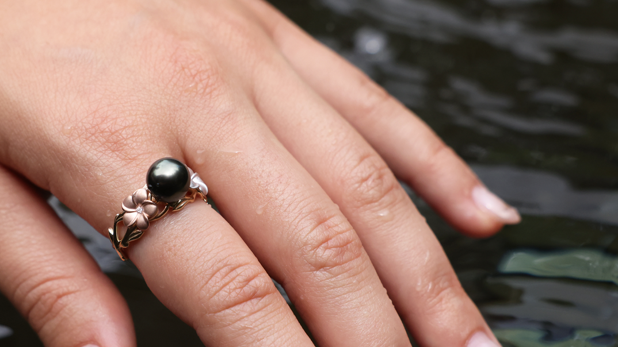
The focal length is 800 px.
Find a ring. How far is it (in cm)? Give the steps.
Position in the image: (155, 201)
Endpoints: (110, 243), (190, 169)
Size in pixels = √((190 − 110)² + (243 − 169)²) = 109 px
Actual size ≈ 2.0 cm
Depth = focal length × actual size / size in pixels = 800 × 2.0 / 109 = 14.7 cm
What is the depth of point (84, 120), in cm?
15.5
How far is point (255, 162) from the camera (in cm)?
15.6
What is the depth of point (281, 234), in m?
0.15
